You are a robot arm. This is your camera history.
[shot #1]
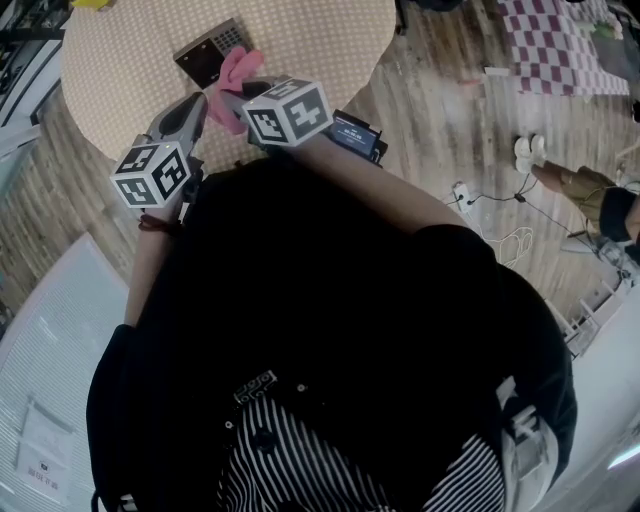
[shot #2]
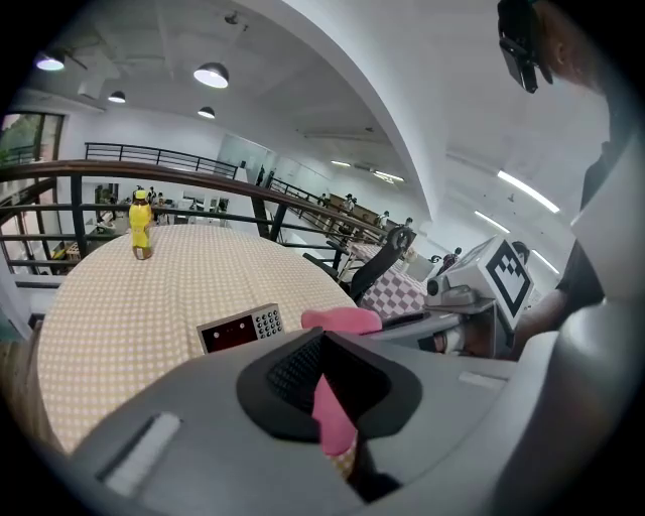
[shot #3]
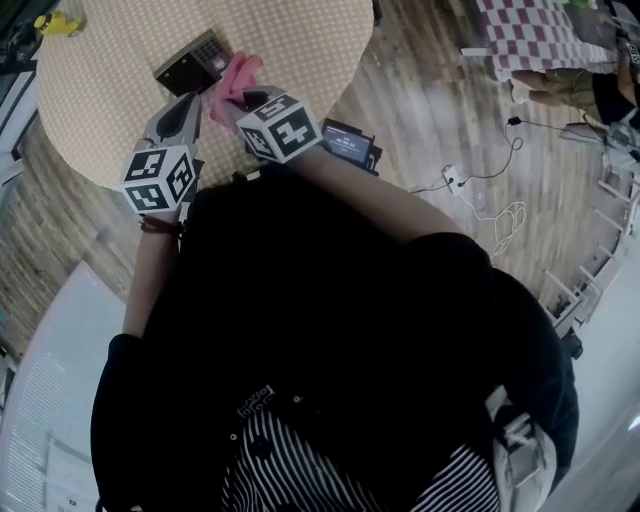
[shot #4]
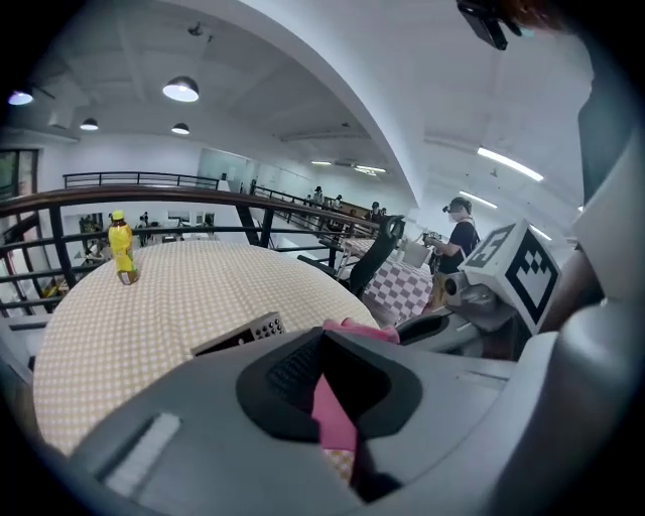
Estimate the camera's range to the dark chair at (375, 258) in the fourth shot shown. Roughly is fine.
41 in
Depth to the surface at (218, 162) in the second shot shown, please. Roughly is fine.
198 in
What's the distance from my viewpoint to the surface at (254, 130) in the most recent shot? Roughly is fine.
207 in
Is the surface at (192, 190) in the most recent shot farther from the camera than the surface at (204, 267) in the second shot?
Yes
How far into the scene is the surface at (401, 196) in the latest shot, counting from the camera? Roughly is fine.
238 in
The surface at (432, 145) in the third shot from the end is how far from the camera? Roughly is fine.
94 in
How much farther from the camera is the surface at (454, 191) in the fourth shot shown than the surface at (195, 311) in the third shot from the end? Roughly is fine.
176 in
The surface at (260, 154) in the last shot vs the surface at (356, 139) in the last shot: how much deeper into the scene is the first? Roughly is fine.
66 in
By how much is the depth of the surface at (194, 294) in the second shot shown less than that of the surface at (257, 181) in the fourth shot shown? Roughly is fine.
261 in
